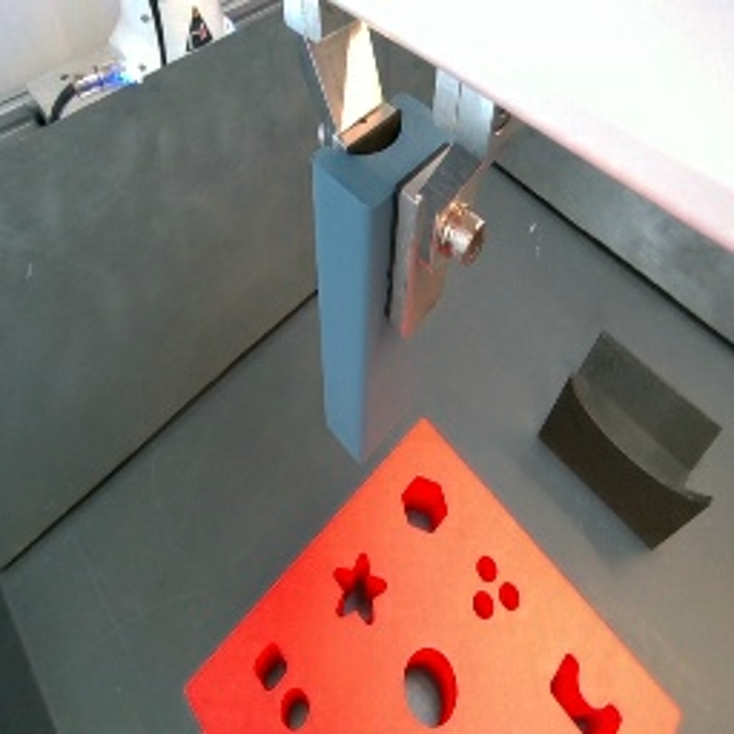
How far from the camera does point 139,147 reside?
375mm

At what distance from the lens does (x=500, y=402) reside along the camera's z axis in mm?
446

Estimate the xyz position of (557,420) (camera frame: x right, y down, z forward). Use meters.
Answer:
(0.179, 0.034, 0.401)

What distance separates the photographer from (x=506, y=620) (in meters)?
0.31

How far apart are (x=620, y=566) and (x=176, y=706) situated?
363 mm

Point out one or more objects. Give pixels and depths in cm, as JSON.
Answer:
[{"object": "red board", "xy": [399, 617], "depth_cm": 30.6}]

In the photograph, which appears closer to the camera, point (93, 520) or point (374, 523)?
point (374, 523)

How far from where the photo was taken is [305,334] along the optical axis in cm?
47.5

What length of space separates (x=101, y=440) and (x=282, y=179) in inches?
9.95

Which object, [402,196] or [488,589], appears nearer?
[402,196]

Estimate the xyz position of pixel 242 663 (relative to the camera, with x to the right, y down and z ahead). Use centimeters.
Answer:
(-7.5, 14.3, 28.9)

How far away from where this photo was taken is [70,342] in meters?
0.36

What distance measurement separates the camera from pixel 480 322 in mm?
491

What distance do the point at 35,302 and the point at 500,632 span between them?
389mm

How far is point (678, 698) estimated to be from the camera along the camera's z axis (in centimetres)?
33.6

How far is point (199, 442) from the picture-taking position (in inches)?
16.26

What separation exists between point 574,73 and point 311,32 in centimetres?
7.4

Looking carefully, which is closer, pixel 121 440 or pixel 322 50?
pixel 322 50
